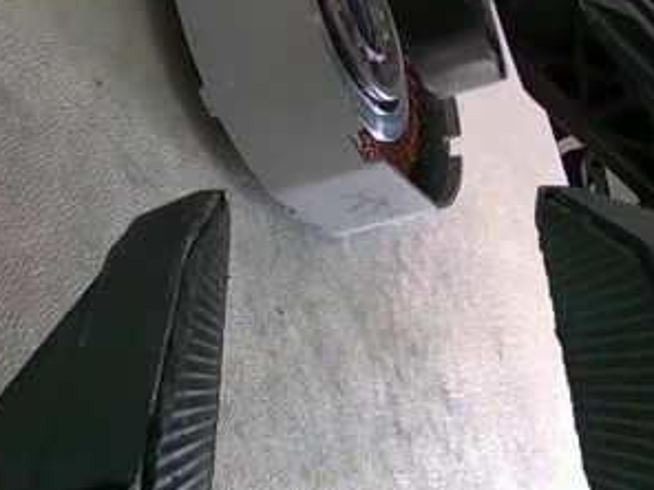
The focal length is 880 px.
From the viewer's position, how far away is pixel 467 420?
24.5cm

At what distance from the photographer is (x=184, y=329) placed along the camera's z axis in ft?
0.274

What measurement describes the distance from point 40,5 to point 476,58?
0.076 metres

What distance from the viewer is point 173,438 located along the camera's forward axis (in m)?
0.074

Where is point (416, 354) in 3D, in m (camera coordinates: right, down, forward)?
(0.022, 0.027, 0.223)

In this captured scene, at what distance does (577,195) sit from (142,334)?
0.054m

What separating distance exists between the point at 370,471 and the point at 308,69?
0.085 meters

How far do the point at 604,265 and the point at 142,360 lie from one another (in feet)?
0.147

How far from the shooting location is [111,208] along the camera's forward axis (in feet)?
0.418

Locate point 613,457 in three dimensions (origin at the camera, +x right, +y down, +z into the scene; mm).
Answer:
(27, 20, 87)

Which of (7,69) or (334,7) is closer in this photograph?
(7,69)

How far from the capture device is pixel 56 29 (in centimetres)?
12.6

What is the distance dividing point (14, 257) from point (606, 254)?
0.067 metres

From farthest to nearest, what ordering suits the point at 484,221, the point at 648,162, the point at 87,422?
the point at 484,221, the point at 648,162, the point at 87,422

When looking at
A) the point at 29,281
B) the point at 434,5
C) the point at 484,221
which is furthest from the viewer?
the point at 484,221

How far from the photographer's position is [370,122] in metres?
0.157

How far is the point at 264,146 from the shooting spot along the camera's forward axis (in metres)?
0.156

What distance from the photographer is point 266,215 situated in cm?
17.2

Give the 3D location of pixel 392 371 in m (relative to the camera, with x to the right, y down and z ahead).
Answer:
(0.015, 0.029, 0.206)

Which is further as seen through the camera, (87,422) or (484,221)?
(484,221)

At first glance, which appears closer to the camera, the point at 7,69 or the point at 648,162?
the point at 7,69

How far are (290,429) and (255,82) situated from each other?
0.062 metres

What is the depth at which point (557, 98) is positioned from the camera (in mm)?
192
